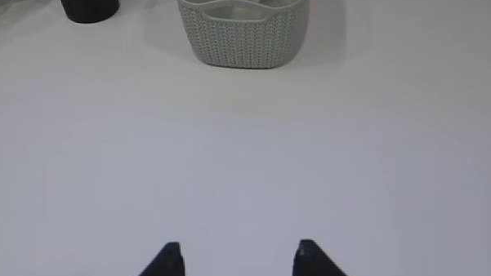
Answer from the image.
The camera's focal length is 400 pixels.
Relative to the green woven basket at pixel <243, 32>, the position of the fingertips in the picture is lower.
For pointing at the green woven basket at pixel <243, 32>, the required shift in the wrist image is up.
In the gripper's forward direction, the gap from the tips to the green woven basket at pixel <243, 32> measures 38.4 centimeters.
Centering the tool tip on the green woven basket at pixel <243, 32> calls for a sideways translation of 1.5 centimeters right.
